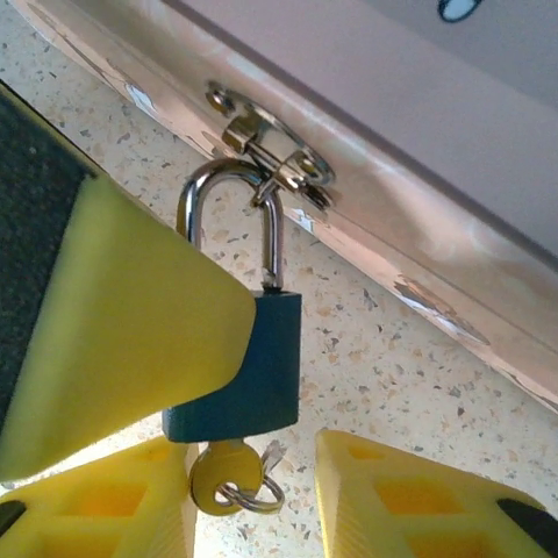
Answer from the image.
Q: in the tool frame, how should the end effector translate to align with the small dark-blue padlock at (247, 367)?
Left: 2 millimeters, up: 22 millimeters.
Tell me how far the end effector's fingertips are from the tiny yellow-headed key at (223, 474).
11 millimeters.
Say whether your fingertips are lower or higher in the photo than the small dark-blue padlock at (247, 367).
Lower.
